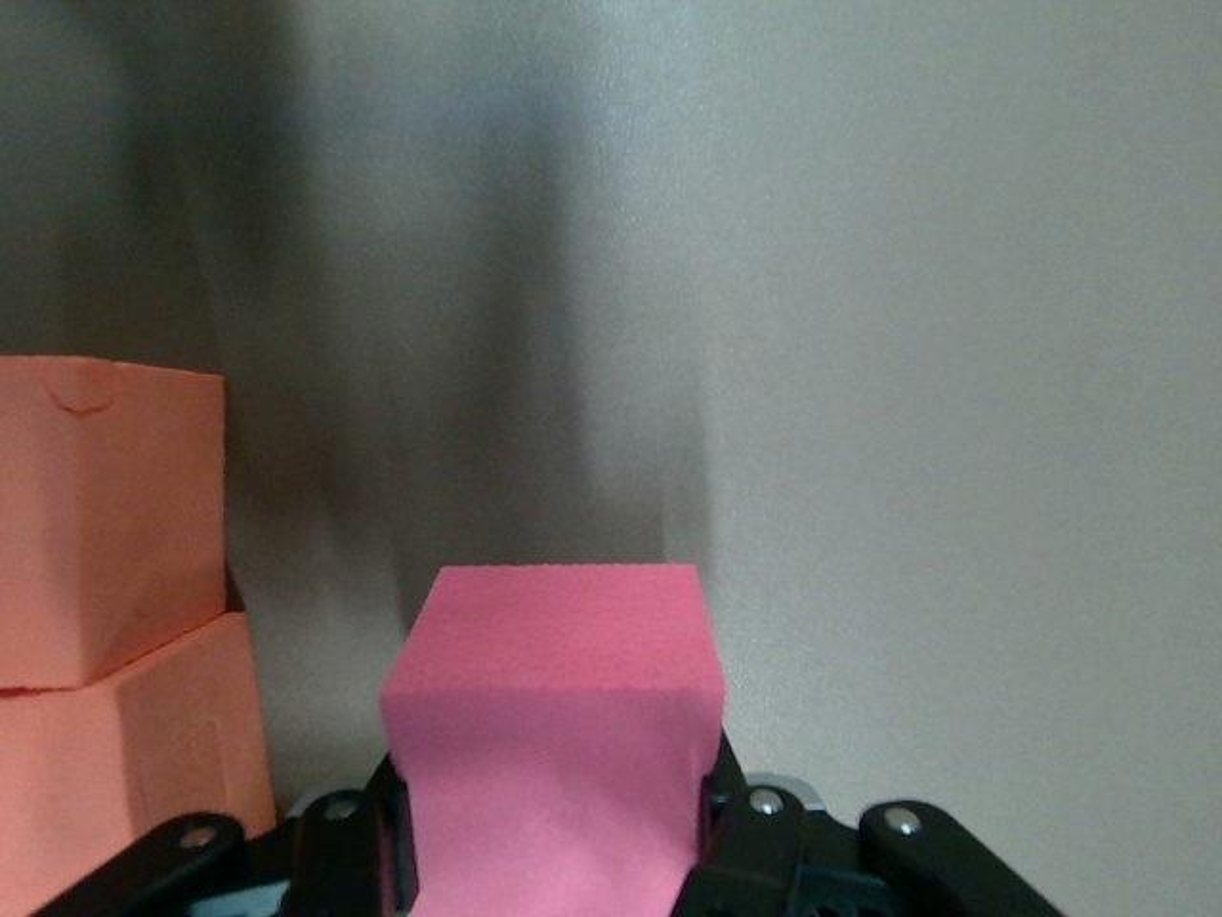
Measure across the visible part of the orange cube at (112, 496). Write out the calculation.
Real span ≈ 6.0 cm
Endpoints: (112, 363), (112, 671)
Apparent span = 671 − 363 = 308 px
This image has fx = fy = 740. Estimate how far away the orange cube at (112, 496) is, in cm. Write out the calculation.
Depth = focal length × real span ÷ apparent span = 740 × 6.0 ÷ 308 = 14.4 cm
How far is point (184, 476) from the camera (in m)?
0.173
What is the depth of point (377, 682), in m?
0.197
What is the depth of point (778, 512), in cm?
20.2
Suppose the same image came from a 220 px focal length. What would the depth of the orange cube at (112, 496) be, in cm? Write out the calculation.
Depth = focal length × real span ÷ apparent span = 220 × 6.0 ÷ 308 = 4.3 cm
